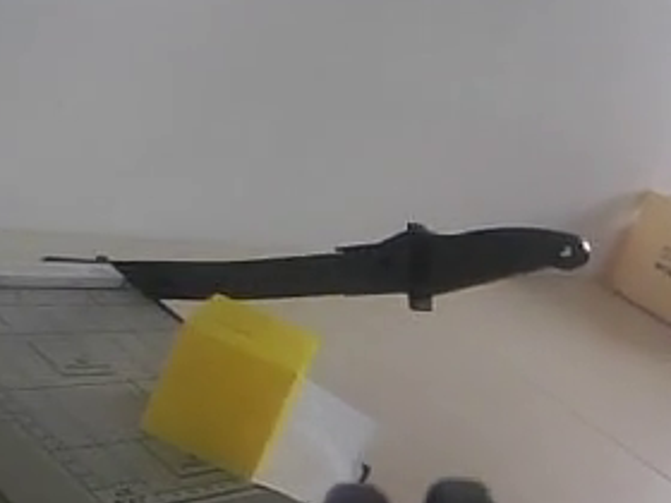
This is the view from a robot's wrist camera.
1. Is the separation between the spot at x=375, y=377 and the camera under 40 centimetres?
No
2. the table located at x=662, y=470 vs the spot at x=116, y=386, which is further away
The table located at x=662, y=470
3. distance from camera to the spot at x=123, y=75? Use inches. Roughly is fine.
34 inches
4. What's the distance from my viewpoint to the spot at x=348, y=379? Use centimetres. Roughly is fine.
83 centimetres
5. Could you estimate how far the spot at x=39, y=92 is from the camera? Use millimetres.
813 millimetres
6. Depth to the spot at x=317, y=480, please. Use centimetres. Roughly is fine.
62 centimetres
